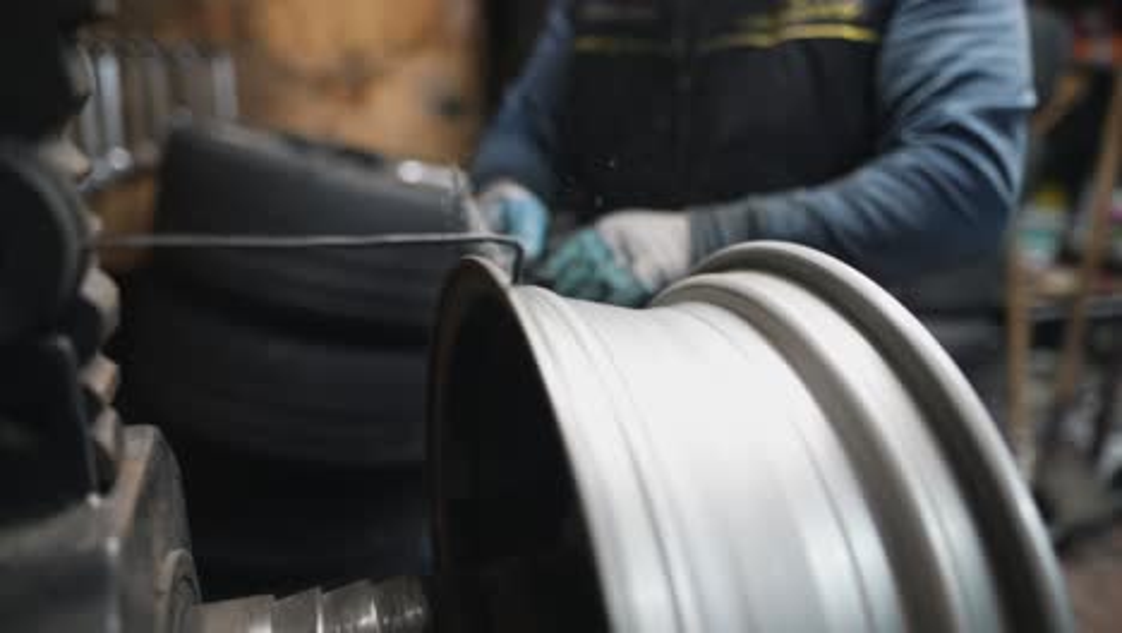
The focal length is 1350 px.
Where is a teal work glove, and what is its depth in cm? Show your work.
Pixel: (622, 257)
Endpoints: (543, 279), (689, 238)
Apparent size = √((689 - 543)² + (279 - 238)²) = 152 px
True size ≈ 12.6 cm
Depth = focal length · true size / apparent size = 1350 · 12.6 / 152 = 111.9 cm
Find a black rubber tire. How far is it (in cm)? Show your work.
Pixel: (305, 207)
Endpoints: (161, 181), (444, 274)
Apparent size = √((444 - 161)² + (274 - 181)²) = 298 px
True size ≈ 34.2 cm
Depth = focal length · true size / apparent size = 1350 · 34.2 / 298 = 154.9 cm
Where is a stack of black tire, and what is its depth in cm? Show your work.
Pixel: (293, 358)
Endpoints: (279, 137), (303, 583)
Apparent size = √((303 - 279)² + (583 - 137)²) = 447 px
True size ≈ 51.5 cm
Depth = focal length · true size / apparent size = 1350 · 51.5 / 447 = 155.5 cm
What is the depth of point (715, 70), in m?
1.16
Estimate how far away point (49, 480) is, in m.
0.77
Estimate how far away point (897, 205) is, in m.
1.09
